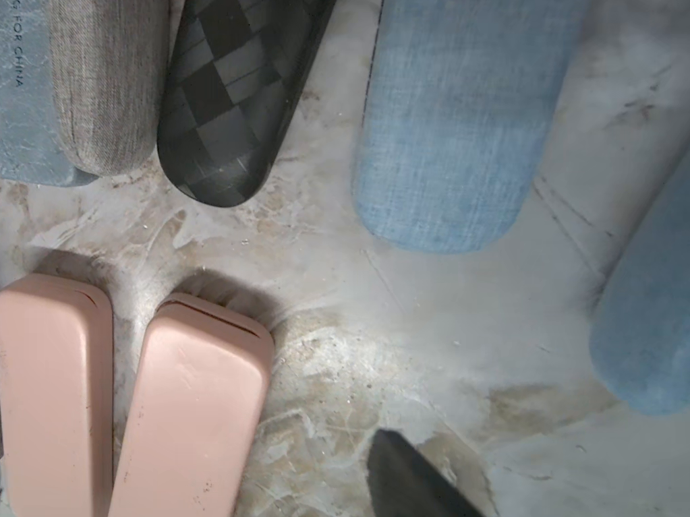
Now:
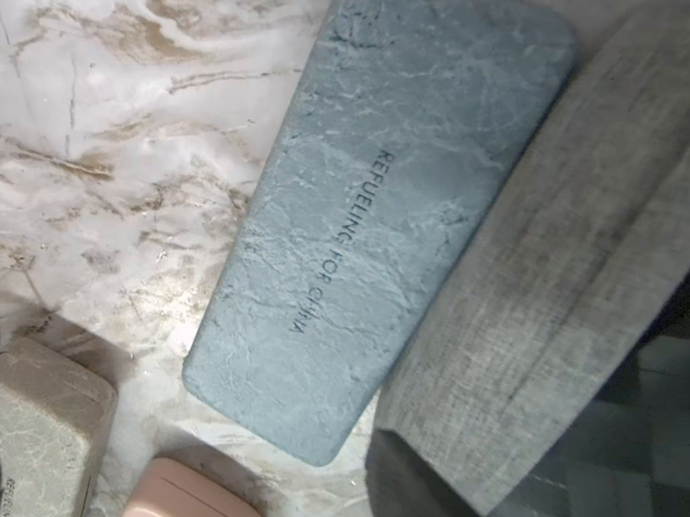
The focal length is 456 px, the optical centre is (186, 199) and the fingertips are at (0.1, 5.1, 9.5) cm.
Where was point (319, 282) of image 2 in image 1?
[17, 42]
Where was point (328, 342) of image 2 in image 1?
[36, 82]
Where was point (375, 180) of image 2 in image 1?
out of view
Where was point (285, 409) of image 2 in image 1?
[35, 148]
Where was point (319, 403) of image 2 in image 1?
[48, 130]
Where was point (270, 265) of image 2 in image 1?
out of view
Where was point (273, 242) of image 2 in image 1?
out of view
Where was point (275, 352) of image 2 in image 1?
[15, 108]
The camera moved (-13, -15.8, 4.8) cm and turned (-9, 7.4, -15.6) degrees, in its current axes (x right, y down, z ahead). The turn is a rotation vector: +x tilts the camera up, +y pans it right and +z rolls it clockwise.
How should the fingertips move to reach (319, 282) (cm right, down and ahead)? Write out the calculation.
Same point in image 1: (17, 42)
Lens distortion: small
With the camera's turn undone = (17, 42) rotated by (9, -7.4, 15.6) degrees = (-3, -110)
Parallax in y = -110 - 282 = -392 px
Pixels from centre = -110 - 199 = -309 px
Depth = (focal length * move down - pixels from centre * move ahead) / parallax = (456 * (-15.8) - (-309) * 4.8) / (-392) = (-7204.8 - (-1483.2)) / (-392) = -5721.6 / (-392) = 14.6 cm
Right of the camera: about 4.3 cm
Down from the camera: about 2.5 cm
From the fingertips = (right, down, depth) - fingertips = (4.3, 2.5, 14.6) - (0.1, 5.1, 9.5) = (4.2, -2.6, 5.1) cm
Between the fingers? no
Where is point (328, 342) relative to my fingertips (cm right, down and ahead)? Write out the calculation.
Same point in image 1: (36, 82)
Lens distortion: small
With the camera's turn undone = (36, 82) rotated by (9, -7.4, 15.6) degrees = (9, -56)
Parallax in y = -56 - 342 = -398 px
Pixels from centre = -56 - 199 = -255 px
Depth = (focal length * move down - pixels from centre * move ahead) / parallax = (456 * (-15.8) - (-255) * 4.8) / (-398) = (-7204.8 - (-1224)) / (-398) = -5980.8 / (-398) = 15.0 cm
Right of the camera: about 4.7 cm
Down from the camera: about 4.4 cm
From the fingertips = (right, down, depth) - fingertips = (4.7, 4.4, 15.0) - (0.1, 5.1, 9.5) = (4.6, -0.7, 5.5) cm
Between the fingers? no
